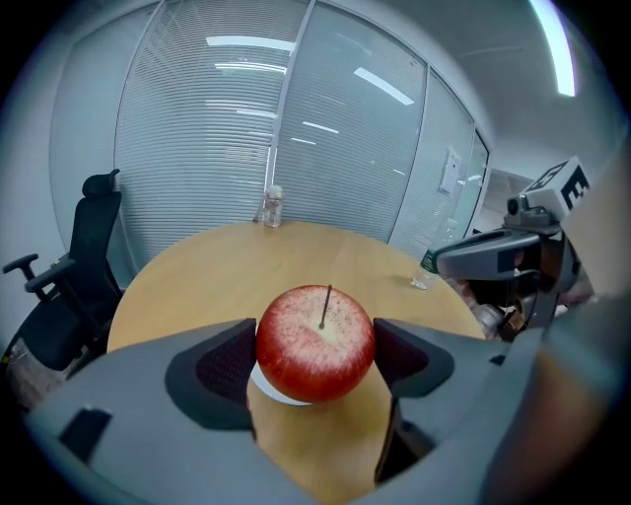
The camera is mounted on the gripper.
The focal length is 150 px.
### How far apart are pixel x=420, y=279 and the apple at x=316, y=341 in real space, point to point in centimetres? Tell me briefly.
That's roughly 46.4 centimetres.

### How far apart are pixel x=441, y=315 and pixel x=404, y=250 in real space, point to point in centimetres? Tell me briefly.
That's roughly 128.6 centimetres.

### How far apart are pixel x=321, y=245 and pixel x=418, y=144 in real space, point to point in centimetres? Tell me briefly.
That's roughly 124.8 centimetres.

